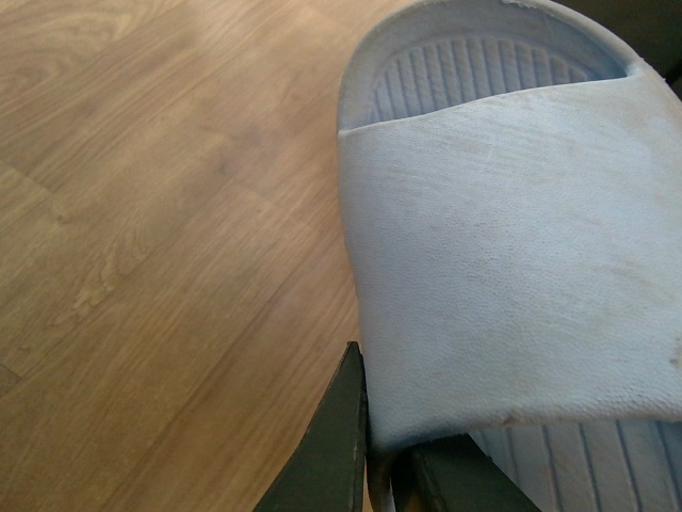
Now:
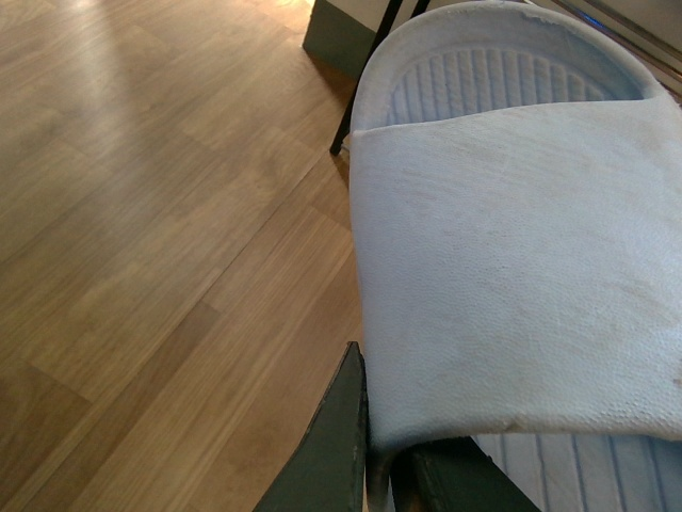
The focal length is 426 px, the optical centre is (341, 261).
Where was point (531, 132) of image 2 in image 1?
moved
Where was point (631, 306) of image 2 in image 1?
moved
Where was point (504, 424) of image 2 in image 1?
on the gripper
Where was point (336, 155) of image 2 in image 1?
hidden
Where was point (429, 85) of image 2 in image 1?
moved
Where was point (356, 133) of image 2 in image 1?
moved
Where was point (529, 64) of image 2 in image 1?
moved
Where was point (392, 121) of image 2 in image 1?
moved
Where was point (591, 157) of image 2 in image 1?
moved
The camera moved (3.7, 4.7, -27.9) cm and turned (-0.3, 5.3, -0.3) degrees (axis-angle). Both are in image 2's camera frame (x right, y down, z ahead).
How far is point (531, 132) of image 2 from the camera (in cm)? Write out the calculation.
In image 1: it moved, so can't triangulate
Depth ≈ 9.4 cm
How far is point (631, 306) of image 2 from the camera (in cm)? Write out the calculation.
In image 1: it moved, so can't triangulate
Depth ≈ 6.7 cm
